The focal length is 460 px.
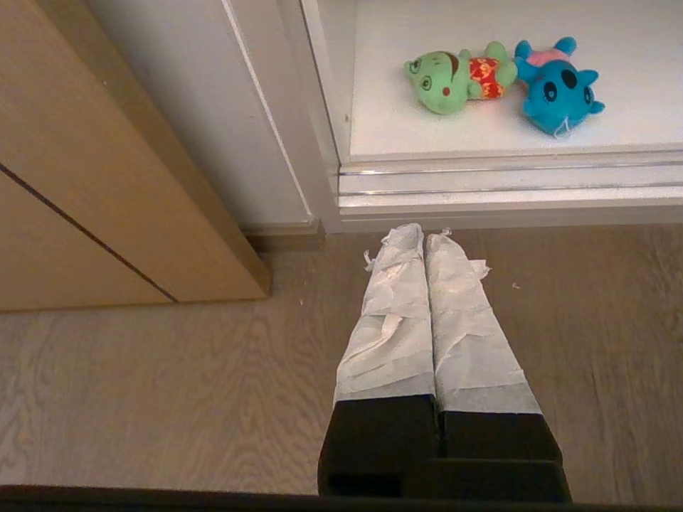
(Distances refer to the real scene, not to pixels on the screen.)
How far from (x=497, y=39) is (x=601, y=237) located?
17.54 inches

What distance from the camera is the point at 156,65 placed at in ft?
1.655

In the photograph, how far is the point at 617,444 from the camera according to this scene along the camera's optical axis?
2.076 feet

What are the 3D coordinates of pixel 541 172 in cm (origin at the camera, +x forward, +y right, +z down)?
(77.1, 34.3, -14.4)

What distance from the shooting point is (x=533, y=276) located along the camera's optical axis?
76.7 centimetres

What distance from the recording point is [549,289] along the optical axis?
752 mm

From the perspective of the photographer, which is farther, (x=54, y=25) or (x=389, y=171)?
(x=389, y=171)

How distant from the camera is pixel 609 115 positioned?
792 millimetres

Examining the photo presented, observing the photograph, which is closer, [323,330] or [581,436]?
[581,436]

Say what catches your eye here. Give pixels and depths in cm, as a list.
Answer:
- green toy (449, 82): 76.8 cm
- wooden cabinet (25, 177): 49.5 cm

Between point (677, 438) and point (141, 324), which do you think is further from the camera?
point (141, 324)

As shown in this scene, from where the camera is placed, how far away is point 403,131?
0.840 m

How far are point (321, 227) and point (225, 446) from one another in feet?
1.279

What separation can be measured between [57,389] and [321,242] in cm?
51.0

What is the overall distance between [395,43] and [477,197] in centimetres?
39.4

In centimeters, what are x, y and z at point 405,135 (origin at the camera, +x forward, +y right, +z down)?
(83.5, 11.6, -21.9)

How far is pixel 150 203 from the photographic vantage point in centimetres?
53.2

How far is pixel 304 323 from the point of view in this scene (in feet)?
2.591
